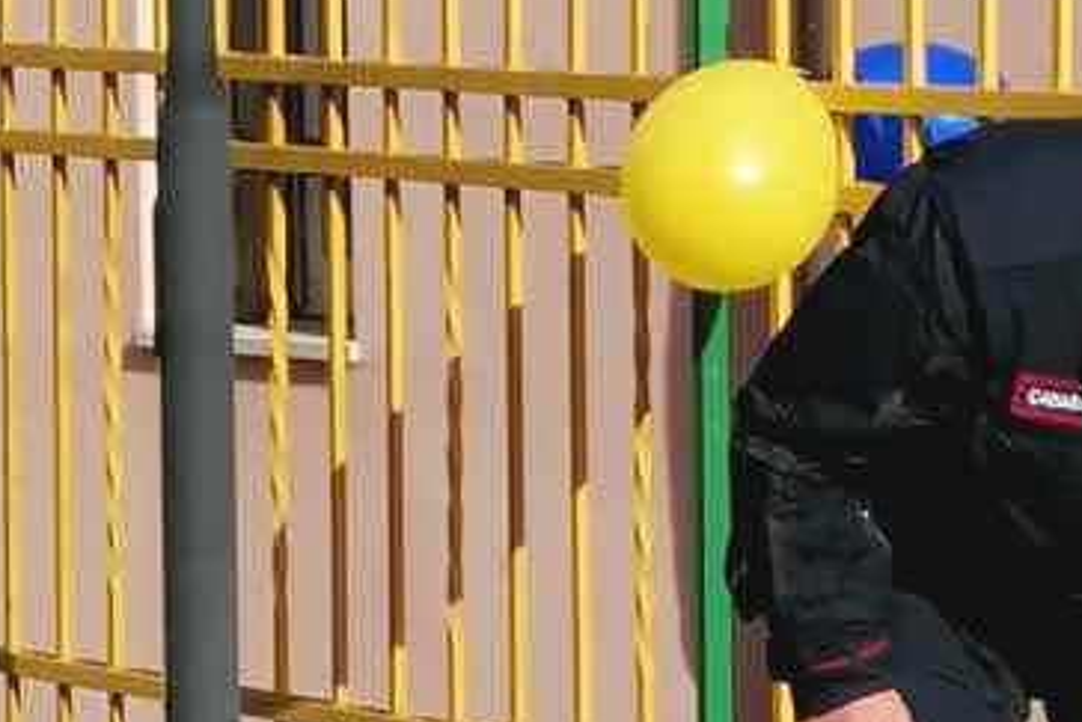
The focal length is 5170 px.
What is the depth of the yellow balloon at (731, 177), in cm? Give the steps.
Edges: (731, 59), (731, 295)
Actual size: about 31.4 cm
Size in pixels = 295 - 59 = 236 px
Depth = focal length * actual size / size in pixels = 5170 * 31.4 / 236 = 687.9 cm
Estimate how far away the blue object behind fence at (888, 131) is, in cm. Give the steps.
Edges: (887, 41), (887, 183)
Actual size: about 22.0 cm
Size in pixels = 183 - 41 = 142 px
Depth = focal length * actual size / size in pixels = 5170 * 22.0 / 142 = 801.0 cm
